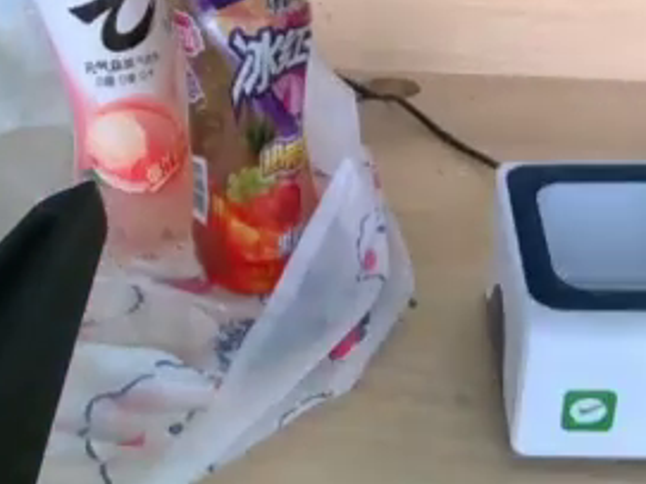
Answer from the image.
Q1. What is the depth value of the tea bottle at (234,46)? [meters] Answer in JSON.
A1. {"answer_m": 0.330}

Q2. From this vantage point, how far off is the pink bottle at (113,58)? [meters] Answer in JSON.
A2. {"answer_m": 0.382}

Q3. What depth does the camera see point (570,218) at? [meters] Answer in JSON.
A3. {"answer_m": 0.328}

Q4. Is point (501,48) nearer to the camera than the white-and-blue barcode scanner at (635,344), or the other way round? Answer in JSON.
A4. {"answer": "white-and-blue barcode scanner at (635,344)"}

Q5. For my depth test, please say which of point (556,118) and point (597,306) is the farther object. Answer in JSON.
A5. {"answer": "point (556,118)"}

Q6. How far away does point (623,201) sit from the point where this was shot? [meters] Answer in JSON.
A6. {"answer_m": 0.334}

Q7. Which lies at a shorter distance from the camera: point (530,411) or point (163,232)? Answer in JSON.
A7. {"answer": "point (530,411)"}

